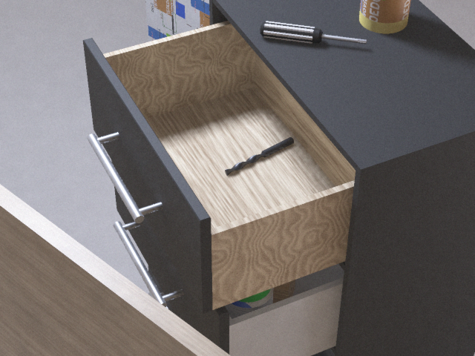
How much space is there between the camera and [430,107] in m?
1.103

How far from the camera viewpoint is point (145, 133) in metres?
1.085

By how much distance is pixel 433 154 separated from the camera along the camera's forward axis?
1.066m

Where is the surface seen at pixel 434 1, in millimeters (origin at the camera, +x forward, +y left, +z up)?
(3635, -711, 639)

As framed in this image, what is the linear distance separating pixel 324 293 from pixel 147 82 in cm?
35.6

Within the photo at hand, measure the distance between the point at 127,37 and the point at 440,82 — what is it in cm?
243.0

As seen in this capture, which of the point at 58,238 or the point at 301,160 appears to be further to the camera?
the point at 301,160

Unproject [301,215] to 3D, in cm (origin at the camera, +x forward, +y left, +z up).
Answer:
(105.7, -6.7, -3.9)

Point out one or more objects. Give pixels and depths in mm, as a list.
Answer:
- screwdriver [299,33]: 1181 mm

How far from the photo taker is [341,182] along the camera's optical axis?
1.211 metres

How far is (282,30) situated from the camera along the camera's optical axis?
1.184 meters

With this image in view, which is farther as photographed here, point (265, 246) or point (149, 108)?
point (149, 108)

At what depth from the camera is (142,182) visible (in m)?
1.155

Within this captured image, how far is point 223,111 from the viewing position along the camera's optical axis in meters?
1.337

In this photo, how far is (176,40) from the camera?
1.266 m

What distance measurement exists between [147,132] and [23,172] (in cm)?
193.7

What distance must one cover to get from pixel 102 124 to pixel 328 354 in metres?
0.468
